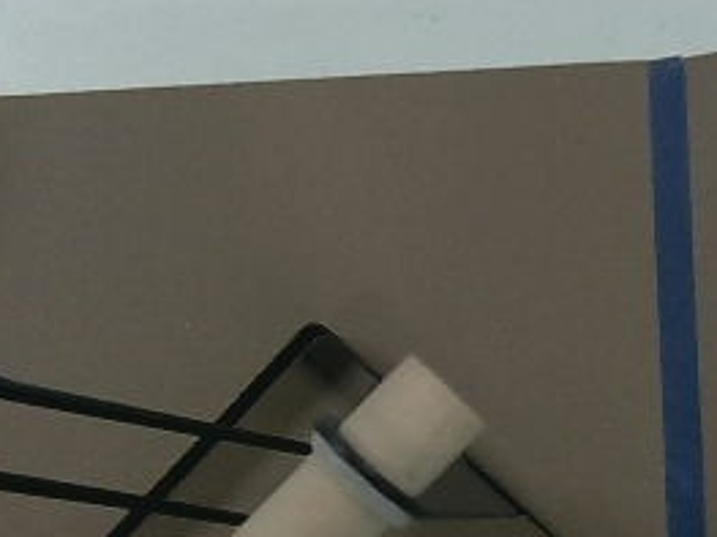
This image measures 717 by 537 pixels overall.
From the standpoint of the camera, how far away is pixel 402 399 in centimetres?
16.3

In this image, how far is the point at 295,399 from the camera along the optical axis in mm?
349

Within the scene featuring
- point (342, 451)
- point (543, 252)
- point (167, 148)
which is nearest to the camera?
point (342, 451)

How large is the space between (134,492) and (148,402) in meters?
0.025

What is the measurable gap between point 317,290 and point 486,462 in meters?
0.067

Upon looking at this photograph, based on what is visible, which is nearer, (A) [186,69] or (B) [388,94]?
(B) [388,94]

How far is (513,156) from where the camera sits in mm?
352

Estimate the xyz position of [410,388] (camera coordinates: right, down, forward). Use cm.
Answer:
(0.7, 1.6, 16.3)

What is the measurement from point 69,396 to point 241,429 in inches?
1.95

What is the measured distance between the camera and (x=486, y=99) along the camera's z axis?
0.356 metres

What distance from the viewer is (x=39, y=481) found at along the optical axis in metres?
0.355

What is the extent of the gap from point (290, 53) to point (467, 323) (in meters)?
0.177

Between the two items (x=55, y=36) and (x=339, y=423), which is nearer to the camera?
(x=339, y=423)

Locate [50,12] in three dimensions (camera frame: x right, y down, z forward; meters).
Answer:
(-0.118, -0.098, 0.504)

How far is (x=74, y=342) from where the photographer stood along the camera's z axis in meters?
0.363

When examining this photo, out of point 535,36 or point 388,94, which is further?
point 535,36

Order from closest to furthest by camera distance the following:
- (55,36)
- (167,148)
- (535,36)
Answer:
(167,148), (535,36), (55,36)

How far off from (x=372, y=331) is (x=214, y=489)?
2.41 inches

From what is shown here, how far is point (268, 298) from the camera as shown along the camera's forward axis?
0.356 metres

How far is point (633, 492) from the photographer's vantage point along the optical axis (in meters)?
0.328

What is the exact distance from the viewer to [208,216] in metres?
0.363

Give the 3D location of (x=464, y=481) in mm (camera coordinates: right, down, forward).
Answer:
(28, 57, 335)
